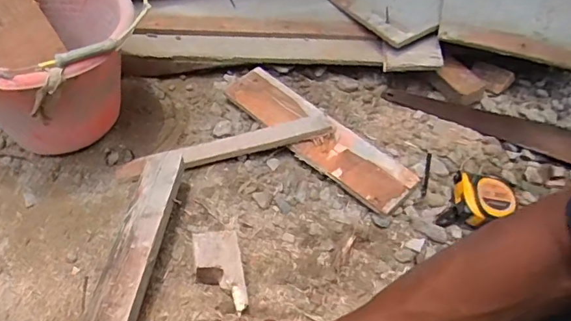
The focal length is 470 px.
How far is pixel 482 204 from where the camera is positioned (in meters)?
0.704

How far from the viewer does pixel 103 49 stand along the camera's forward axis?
1.896ft

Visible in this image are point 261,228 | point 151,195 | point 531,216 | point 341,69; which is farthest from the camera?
point 341,69

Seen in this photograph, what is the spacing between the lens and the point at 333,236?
0.691m

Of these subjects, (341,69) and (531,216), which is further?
(341,69)

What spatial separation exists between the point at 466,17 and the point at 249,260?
2.325ft

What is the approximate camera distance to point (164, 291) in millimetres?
611

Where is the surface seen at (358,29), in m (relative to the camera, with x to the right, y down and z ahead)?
(0.141, -0.260, 0.943)

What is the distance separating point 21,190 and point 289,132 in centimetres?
43.6

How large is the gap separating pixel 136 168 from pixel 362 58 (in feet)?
1.547

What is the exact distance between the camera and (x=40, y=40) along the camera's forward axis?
0.709 metres

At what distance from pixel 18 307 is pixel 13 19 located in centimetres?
43.1

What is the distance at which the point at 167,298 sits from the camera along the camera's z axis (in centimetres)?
60.4

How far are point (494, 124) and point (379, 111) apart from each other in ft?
0.628

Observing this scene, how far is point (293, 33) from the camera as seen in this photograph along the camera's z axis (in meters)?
0.913

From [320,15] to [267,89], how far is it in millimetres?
225

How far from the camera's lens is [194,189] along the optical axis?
719 mm

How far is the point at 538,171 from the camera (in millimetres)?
801

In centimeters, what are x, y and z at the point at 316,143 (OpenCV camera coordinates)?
(4.6, -2.8, 76.3)

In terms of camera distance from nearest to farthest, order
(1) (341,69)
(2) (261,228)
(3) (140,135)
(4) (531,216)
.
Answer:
1. (4) (531,216)
2. (2) (261,228)
3. (3) (140,135)
4. (1) (341,69)

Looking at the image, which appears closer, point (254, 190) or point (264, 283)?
point (264, 283)

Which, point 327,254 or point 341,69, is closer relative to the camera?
point 327,254

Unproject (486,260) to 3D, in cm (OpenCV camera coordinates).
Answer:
(13.9, 6.9, 35.4)
